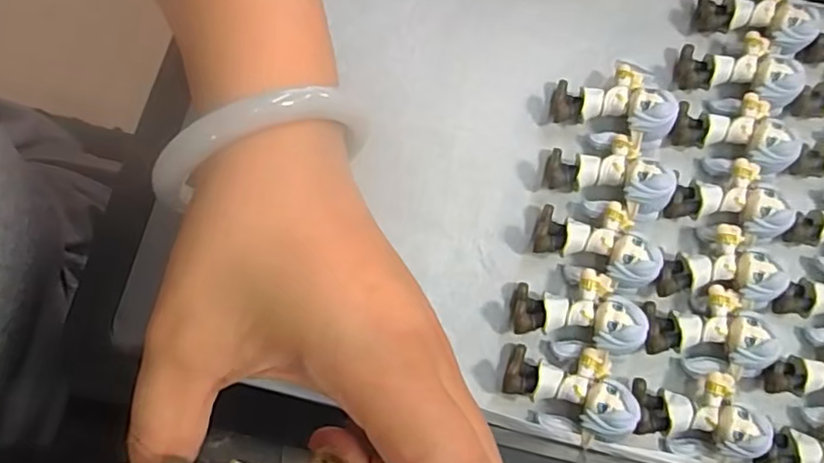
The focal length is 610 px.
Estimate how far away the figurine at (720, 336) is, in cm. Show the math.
Endpoints: (644, 347), (781, 347)
Actual size ≈ 6.7 cm
Size in pixels = 781 - 644 = 137 px
Distance from the camera = focal length × actual size / size in pixels = 610 × 6.7 / 137 = 29.8 cm
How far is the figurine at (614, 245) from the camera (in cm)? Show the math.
Endpoints: (535, 223), (659, 273)
Actual size ≈ 6.8 cm
Size in pixels = √((659 - 535)² + (273 - 223)²) = 134 px
Distance from the camera = focal length × actual size / size in pixels = 610 × 6.8 / 134 = 31.0 cm
